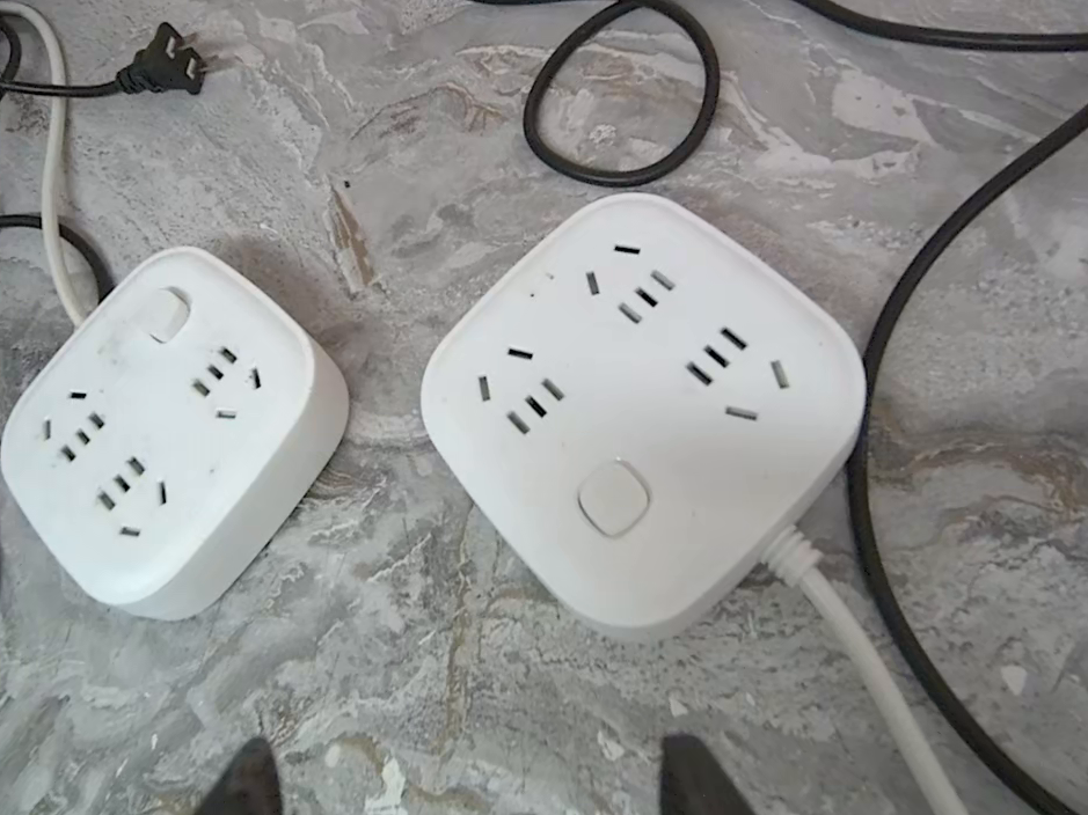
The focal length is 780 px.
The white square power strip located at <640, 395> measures 99mm across.
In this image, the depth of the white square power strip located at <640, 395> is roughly 207mm.
